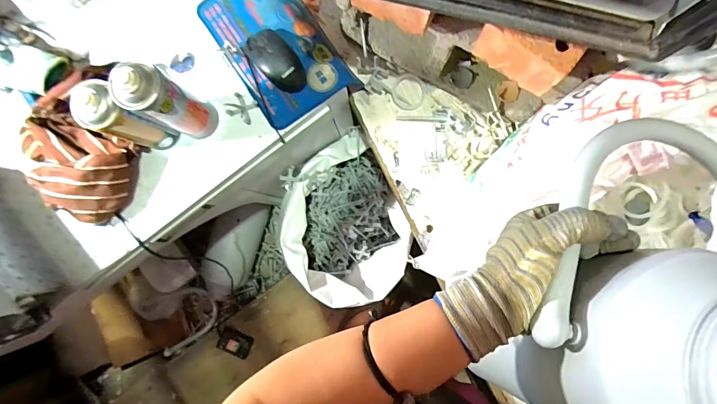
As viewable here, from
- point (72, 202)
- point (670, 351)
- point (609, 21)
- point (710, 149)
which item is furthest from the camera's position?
point (72, 202)

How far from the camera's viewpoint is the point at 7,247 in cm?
70.5

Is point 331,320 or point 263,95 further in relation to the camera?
point 331,320

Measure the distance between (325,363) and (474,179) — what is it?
46.7cm

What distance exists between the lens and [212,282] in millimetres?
1347

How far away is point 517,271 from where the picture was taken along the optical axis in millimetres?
280

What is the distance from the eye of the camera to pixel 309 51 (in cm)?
66.2

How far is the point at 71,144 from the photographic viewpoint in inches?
25.33

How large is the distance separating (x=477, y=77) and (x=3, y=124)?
2.787ft

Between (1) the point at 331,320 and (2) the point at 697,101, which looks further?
(1) the point at 331,320

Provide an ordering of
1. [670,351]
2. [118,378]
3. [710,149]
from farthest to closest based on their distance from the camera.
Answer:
[118,378] → [710,149] → [670,351]

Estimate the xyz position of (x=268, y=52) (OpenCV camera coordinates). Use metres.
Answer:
(-0.145, -0.242, 0.631)

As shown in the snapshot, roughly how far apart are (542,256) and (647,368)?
0.286 feet

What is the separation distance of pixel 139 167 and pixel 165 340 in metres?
1.04

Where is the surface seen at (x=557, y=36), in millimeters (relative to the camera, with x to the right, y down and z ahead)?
(221, -184, 435)

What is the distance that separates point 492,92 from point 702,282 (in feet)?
1.67

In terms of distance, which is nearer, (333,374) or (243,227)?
(333,374)

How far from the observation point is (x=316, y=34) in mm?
691

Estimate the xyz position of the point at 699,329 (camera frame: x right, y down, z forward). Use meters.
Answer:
(0.201, 0.075, 0.230)

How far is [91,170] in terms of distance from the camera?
606 millimetres

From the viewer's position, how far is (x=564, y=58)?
0.44 m

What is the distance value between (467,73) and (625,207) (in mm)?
333

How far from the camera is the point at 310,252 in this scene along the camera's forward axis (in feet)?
3.58
